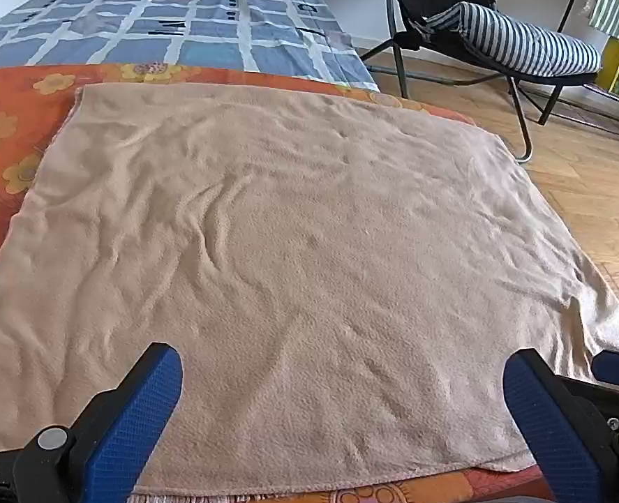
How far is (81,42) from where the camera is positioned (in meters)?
0.722

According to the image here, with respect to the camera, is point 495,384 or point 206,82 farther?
point 206,82

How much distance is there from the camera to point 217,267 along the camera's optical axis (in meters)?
0.350

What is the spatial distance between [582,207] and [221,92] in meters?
1.227

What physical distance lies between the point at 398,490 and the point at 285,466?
0.259ft

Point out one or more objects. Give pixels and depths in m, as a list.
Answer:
- striped cushion (476, 16): 0.923 m
- blue checked cover (169, 30): 0.828 m
- beige fleece blanket (281, 267): 0.366 m

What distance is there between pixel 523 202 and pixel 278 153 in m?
0.339

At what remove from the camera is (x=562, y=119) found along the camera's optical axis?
180.7cm

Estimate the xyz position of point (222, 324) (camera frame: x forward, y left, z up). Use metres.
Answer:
(0.315, 0.065, -0.054)

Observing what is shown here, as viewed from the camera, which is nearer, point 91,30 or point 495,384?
point 495,384

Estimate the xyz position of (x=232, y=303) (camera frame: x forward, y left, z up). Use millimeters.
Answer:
(329, 60, -41)

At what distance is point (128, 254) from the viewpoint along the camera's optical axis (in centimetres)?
33.8

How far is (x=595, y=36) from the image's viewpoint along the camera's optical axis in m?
1.609

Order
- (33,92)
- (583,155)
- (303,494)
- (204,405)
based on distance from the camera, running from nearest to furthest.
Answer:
(303,494) < (204,405) < (33,92) < (583,155)

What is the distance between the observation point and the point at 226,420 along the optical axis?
26.5 centimetres

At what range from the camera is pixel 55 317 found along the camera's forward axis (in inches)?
11.15

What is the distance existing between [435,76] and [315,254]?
1.680 metres

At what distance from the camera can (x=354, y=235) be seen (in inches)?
16.25
